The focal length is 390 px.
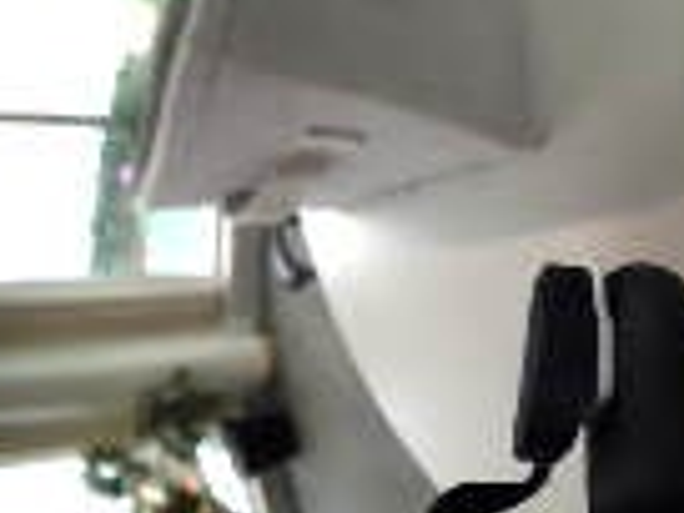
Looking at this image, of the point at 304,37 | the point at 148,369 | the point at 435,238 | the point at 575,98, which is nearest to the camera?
the point at 304,37

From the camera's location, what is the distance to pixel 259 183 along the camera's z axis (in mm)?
192

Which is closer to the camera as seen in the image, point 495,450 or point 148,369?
point 495,450

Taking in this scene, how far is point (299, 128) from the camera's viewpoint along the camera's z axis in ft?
0.437

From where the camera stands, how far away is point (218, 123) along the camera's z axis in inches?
4.80

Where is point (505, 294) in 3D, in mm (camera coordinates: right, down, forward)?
(78, 20, 178)

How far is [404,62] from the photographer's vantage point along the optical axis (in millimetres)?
120

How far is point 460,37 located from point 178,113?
0.354 ft

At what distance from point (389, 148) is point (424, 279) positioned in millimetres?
93

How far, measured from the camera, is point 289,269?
0.568 metres

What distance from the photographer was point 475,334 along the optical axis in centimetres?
19.5

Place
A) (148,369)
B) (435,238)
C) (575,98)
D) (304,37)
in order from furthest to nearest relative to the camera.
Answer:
(148,369)
(435,238)
(575,98)
(304,37)

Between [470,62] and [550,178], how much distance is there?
0.208 ft

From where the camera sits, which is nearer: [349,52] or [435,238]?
[349,52]

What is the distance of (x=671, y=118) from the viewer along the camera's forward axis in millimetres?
107

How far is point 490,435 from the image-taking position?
0.191 metres

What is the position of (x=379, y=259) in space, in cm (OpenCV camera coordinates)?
(2.5, 0.2, 26.0)

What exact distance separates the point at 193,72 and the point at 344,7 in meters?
0.050

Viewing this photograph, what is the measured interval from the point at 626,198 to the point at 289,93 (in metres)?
0.131

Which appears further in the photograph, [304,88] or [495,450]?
[495,450]

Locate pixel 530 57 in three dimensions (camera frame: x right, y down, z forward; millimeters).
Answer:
(89, -97, 158)

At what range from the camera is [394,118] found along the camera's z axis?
12.8 centimetres

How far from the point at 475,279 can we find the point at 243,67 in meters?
0.151
